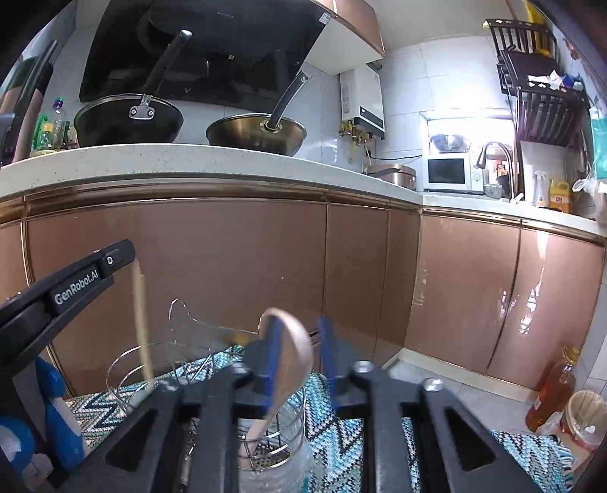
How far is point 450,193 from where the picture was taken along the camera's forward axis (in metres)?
1.179

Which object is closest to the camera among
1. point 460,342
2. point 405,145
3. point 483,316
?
point 483,316

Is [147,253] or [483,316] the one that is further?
[483,316]

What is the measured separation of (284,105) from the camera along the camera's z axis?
465mm

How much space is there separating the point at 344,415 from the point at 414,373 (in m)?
1.098

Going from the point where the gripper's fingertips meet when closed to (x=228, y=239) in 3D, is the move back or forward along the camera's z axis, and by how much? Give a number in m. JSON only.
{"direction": "forward", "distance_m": 0.230}

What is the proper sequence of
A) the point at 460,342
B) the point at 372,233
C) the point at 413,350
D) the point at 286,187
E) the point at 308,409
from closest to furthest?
1. the point at 308,409
2. the point at 286,187
3. the point at 372,233
4. the point at 460,342
5. the point at 413,350

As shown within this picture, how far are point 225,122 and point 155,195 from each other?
1.321ft

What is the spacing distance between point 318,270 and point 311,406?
30.2 centimetres

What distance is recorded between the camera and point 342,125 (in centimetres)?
125.2

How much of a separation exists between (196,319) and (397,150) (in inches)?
63.05

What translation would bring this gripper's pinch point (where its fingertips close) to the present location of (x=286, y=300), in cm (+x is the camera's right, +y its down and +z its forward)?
(-2.7, 3.7, 33.5)

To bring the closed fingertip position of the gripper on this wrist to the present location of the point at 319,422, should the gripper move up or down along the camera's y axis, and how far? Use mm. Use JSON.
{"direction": "down", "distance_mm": 152}

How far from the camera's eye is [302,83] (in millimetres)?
385

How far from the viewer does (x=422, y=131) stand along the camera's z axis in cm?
123.1

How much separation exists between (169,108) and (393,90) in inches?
64.54

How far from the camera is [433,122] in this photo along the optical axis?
3.853 ft

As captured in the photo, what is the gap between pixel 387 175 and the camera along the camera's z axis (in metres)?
1.228

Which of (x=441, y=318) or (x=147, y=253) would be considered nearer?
(x=147, y=253)

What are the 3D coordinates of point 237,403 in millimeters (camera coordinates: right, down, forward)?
(-20, 45, 65)

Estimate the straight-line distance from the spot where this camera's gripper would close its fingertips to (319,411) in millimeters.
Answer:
192

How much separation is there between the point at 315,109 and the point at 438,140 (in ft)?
2.638

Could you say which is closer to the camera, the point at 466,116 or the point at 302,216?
the point at 302,216

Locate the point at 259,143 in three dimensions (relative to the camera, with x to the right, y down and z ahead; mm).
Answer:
(-114, -340, 589)

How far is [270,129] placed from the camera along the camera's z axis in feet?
1.790

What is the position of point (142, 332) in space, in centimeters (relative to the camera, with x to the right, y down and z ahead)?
(-23.5, 10.2, 28.1)

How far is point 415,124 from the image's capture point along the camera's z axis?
4.117 feet
